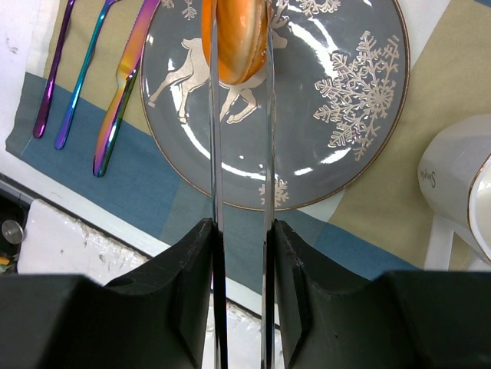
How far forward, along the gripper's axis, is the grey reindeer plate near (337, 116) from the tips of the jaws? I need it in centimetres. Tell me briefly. About 11.4 cm, forward only.
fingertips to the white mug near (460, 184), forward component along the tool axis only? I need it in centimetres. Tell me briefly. 1.6 cm along the approach axis.
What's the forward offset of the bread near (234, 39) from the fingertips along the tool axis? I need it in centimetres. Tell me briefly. Roughly 11.3 cm.
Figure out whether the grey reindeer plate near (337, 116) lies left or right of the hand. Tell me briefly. Right.
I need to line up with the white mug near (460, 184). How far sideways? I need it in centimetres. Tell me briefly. 10.8 cm right or so.
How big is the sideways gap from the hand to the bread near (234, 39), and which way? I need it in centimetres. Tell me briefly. Roughly 0.6 cm left.
